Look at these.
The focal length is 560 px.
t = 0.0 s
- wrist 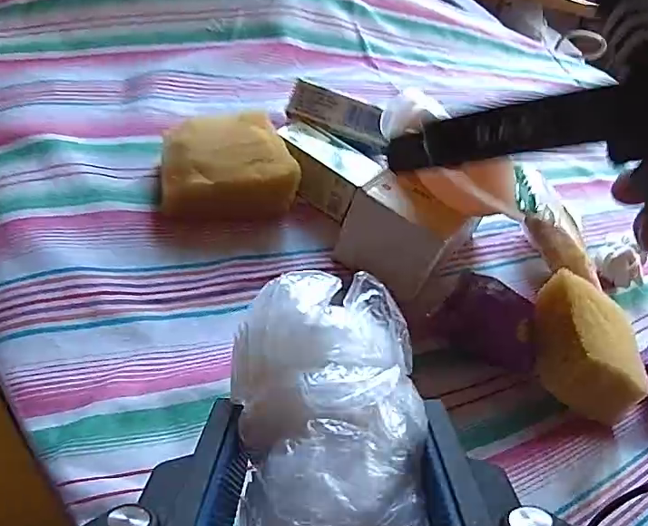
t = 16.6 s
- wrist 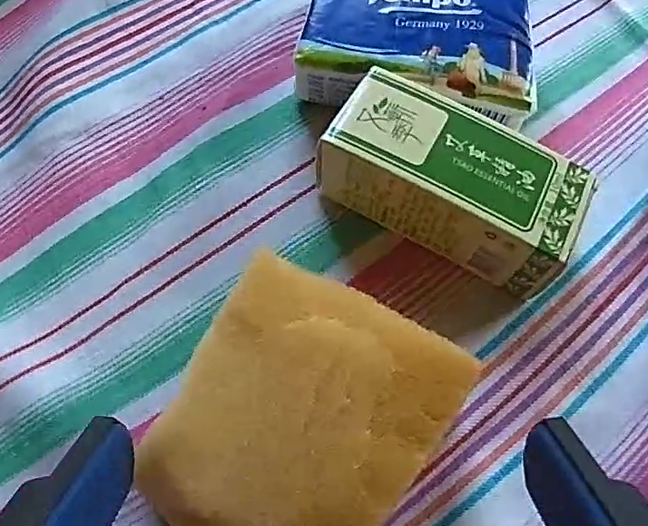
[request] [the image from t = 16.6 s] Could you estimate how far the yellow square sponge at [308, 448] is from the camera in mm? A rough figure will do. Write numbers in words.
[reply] One hundred nine millimetres
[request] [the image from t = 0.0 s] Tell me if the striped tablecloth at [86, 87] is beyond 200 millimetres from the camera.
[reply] Yes
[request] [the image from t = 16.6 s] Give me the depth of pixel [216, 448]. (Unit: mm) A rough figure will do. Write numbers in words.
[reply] One hundred eleven millimetres
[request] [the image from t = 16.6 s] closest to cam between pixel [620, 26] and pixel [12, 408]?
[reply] Pixel [12, 408]
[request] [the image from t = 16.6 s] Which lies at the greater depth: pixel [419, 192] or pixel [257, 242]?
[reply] Pixel [257, 242]
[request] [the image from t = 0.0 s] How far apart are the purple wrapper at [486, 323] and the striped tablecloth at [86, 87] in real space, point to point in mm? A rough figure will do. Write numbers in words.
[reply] Three hundred three millimetres
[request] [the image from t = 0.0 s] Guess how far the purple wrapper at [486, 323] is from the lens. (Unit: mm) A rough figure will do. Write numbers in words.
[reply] Two hundred seventy millimetres
